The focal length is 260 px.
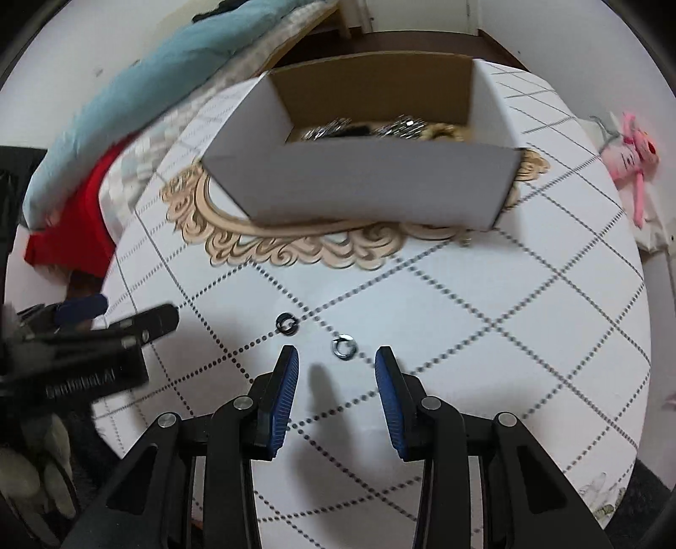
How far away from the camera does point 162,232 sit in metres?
0.223

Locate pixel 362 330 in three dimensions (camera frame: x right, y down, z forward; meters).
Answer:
(0.015, 0.024, 0.142)

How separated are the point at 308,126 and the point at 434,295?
0.194m

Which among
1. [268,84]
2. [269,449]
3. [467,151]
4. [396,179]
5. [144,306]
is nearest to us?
[269,449]

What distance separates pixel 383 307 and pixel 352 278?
2.5 centimetres

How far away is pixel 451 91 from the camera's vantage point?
14.7cm

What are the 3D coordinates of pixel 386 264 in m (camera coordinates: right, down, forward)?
(0.030, -0.013, 0.152)

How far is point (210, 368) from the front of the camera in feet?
0.516

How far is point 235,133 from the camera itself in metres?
0.150

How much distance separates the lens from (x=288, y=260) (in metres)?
0.169

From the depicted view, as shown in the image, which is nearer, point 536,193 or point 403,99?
point 536,193

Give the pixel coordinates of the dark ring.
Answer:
(286, 323)

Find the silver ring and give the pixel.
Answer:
(343, 346)

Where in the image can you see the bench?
(465, 338)

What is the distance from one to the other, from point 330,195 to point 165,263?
16.9cm

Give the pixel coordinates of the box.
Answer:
[363, 186]

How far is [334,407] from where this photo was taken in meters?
0.131

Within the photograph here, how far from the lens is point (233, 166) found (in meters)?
0.131

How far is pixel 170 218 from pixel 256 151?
0.173 m

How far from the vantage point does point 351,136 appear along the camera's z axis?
17.9cm

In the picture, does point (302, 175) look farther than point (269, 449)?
Yes
